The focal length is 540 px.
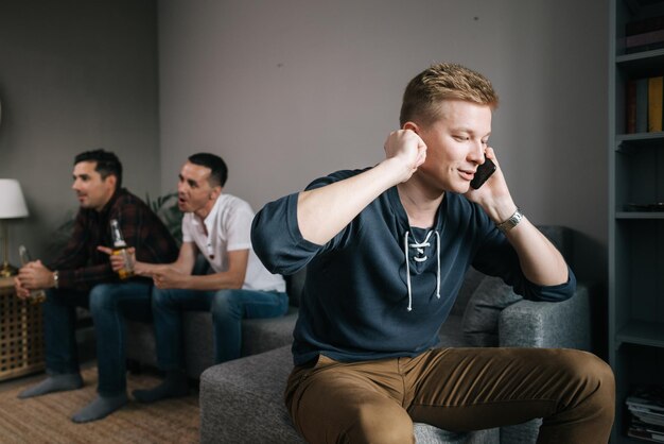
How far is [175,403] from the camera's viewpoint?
2.33 m

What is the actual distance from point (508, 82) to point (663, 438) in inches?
58.2

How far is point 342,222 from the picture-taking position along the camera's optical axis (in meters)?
1.01

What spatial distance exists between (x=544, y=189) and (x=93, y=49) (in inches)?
116

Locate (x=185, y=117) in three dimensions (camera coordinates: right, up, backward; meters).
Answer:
(-1.06, 0.75, -3.89)

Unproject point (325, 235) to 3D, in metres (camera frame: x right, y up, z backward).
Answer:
(-0.01, -0.02, -1.01)

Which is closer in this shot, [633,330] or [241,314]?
[633,330]

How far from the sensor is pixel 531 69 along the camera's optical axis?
2312 mm

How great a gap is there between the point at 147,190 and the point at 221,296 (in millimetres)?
2037

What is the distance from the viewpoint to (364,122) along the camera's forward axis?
2.88m

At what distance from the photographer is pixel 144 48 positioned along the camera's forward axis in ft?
12.9

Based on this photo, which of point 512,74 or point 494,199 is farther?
point 512,74

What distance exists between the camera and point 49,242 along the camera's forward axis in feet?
10.8

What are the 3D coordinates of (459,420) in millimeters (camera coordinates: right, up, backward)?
(273, -423, -1157)

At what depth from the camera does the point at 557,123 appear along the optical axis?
226cm

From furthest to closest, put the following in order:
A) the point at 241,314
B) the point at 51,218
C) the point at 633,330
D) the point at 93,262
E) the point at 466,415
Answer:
1. the point at 51,218
2. the point at 93,262
3. the point at 241,314
4. the point at 633,330
5. the point at 466,415

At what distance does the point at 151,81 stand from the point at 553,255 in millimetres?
3509

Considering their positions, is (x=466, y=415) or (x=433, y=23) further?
(x=433, y=23)

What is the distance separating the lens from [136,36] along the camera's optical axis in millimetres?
3855

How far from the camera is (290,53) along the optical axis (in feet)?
10.6

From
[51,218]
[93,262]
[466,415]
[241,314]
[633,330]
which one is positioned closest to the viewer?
[466,415]

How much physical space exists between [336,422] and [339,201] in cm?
40

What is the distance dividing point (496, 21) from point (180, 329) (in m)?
1.97
